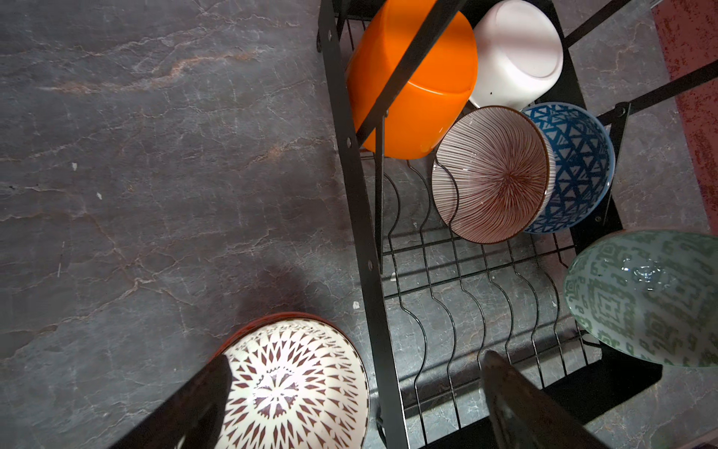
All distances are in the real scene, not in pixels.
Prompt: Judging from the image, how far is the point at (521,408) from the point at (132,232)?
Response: It's about 26.9 centimetres.

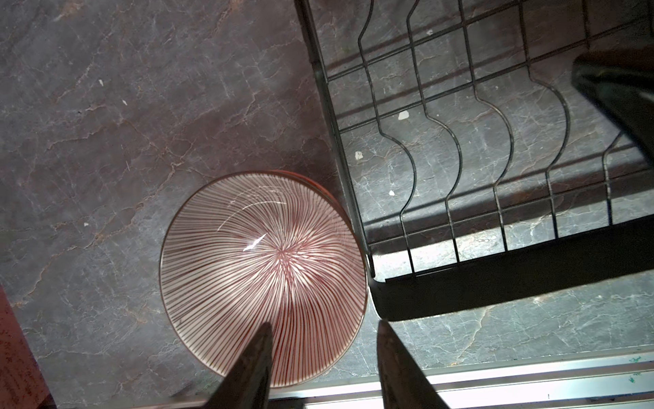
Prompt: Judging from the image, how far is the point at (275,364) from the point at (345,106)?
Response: It's about 18.5 centimetres.

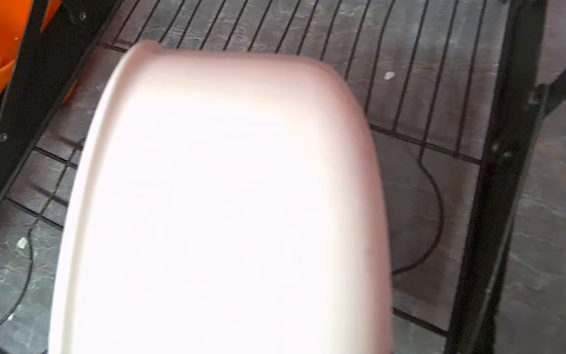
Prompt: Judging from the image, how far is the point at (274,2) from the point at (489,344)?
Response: It's about 23.9 centimetres.

